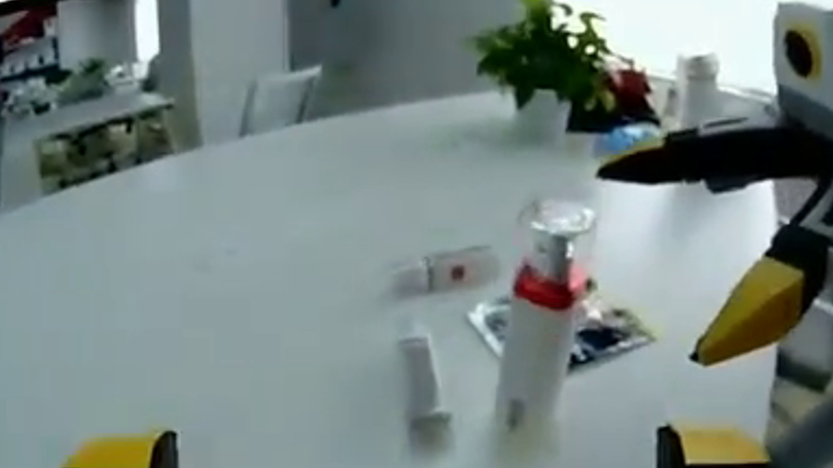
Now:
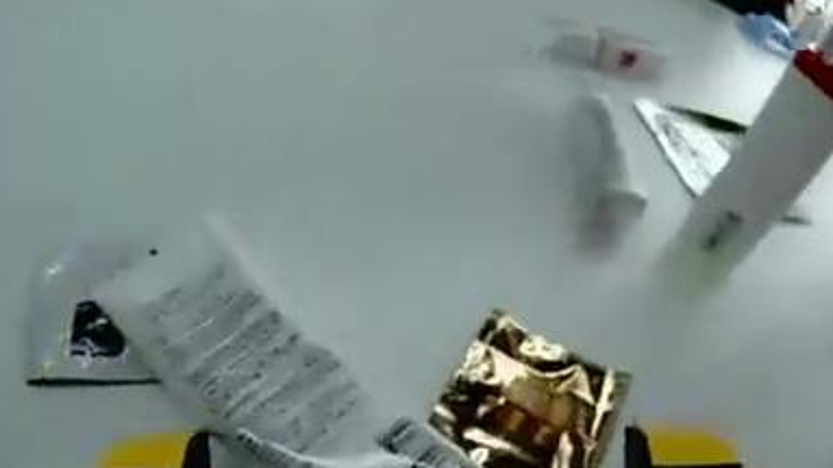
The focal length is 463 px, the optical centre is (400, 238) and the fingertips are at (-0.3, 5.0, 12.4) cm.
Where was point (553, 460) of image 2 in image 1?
out of view
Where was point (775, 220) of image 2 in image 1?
[552, 391]
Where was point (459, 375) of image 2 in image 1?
out of view
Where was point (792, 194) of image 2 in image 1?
[554, 372]
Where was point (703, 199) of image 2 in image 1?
[499, 390]
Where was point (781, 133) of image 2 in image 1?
[524, 338]
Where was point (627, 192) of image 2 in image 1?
[431, 414]
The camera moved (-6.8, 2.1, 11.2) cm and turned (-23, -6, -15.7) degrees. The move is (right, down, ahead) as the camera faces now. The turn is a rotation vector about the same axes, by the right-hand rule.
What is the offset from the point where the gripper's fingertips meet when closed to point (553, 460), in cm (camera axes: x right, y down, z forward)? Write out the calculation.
Match in image 1: out of view, so can't triangulate
Depth ≈ 13.7 cm
Right of the camera ≈ 5.2 cm
Down from the camera ≈ 7.5 cm
Offset = (right, down, depth) - fingertips = (5.2, 7.5, 13.7) - (-0.3, 5.0, 12.4) = (5.5, 2.5, 1.3) cm
Would the fingertips close on that exact spot? no
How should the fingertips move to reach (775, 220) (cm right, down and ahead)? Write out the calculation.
Match in image 1: (552, 391)
Lens distortion: too large to triangulate
Depth ≈ 16.4 cm
Right of the camera ≈ 17.6 cm
Down from the camera ≈ -0.8 cm
Offset = (right, down, depth) - fingertips = (17.6, -0.8, 16.4) - (-0.3, 5.0, 12.4) = (17.9, -5.8, 4.0) cm
Would the fingertips close on that exact spot? no
